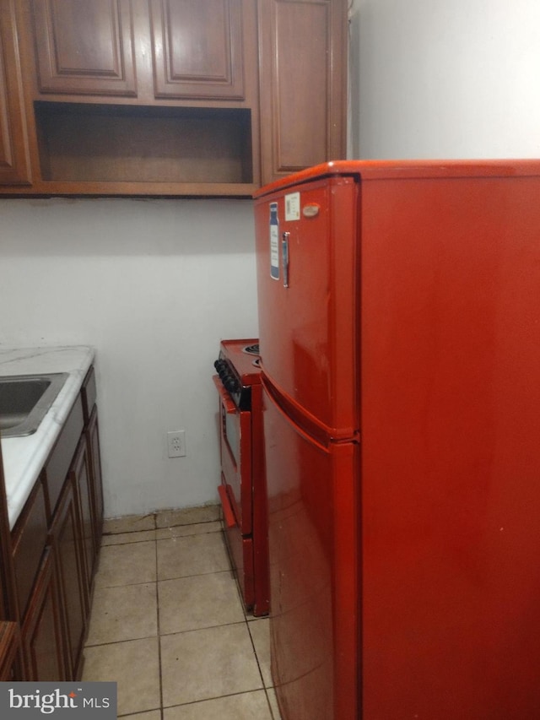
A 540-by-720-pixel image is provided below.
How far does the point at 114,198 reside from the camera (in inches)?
96.4

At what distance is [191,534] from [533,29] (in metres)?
2.30

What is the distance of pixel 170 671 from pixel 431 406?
1.38 m

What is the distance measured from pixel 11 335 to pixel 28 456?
1.42 metres

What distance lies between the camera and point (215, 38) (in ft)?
6.92

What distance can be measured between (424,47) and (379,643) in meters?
1.76

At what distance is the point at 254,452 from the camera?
74.8 inches

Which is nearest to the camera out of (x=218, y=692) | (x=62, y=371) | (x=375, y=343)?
(x=375, y=343)

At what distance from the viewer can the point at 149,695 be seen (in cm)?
173

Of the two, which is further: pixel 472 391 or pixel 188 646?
pixel 188 646

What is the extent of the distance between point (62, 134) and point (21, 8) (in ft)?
1.64

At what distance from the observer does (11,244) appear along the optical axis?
2.40 metres

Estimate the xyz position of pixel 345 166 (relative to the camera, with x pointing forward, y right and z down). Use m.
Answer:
(0.92, 0.13, -0.32)

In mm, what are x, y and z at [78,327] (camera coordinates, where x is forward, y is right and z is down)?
(2533, -874, -147)

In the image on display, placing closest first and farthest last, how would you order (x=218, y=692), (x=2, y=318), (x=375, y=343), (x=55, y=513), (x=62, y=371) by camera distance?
(x=375, y=343), (x=55, y=513), (x=218, y=692), (x=62, y=371), (x=2, y=318)

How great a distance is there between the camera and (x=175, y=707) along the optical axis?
1686mm

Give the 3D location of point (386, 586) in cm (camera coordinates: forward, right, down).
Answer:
(109, 23, 44)

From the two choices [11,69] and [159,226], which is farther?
[159,226]

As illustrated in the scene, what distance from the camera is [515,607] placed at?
115 cm

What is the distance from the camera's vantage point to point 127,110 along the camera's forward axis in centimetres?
226

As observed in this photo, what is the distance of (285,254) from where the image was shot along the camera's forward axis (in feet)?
3.82

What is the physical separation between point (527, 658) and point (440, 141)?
1444mm

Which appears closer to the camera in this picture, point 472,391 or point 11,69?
point 472,391
